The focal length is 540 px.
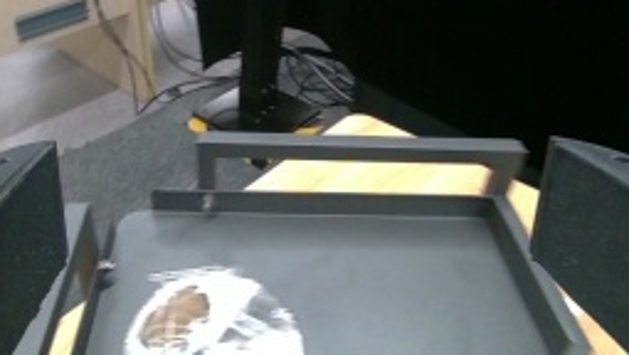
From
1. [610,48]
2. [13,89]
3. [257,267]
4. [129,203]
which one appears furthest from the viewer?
[13,89]

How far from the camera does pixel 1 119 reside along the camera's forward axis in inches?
68.12

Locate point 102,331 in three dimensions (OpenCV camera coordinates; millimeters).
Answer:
(-113, 82, 279)

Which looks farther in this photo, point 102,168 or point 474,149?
point 102,168

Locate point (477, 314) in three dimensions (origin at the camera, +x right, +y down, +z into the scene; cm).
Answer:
(8.7, 7.4, 31.5)

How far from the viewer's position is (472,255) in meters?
0.350

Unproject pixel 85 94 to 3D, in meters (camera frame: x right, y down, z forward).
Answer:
(-0.863, -0.309, 1.899)

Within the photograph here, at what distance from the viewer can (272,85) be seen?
5.305 feet

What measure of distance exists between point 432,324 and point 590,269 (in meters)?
0.220

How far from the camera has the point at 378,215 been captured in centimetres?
36.5

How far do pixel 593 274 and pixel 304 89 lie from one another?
1.751m

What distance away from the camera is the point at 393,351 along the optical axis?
0.291m

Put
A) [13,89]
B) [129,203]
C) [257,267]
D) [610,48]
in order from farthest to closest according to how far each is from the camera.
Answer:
[13,89], [129,203], [610,48], [257,267]

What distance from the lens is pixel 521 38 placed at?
1166 mm

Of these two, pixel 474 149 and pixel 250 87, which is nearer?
pixel 474 149

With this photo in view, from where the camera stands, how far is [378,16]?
1416mm

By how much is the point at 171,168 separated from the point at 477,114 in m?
0.847

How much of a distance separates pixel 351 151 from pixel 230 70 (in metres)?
1.718

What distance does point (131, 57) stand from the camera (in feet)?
5.569

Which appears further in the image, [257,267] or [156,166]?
[156,166]

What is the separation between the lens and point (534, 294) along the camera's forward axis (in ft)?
1.052

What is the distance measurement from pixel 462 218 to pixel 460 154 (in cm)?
4.5

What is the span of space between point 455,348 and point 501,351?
0.93 inches
